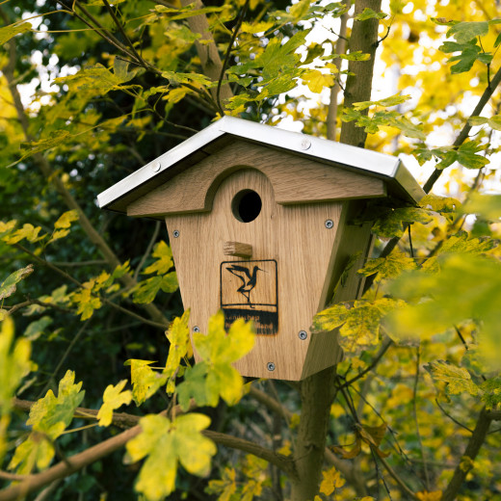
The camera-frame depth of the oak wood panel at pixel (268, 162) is 74.1 cm.
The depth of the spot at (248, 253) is 74.8 cm.
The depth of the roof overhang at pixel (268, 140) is 71.4 cm.
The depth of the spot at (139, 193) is 82.0 cm.
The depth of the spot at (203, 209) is 78.2 cm.
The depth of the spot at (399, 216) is 72.6 cm.
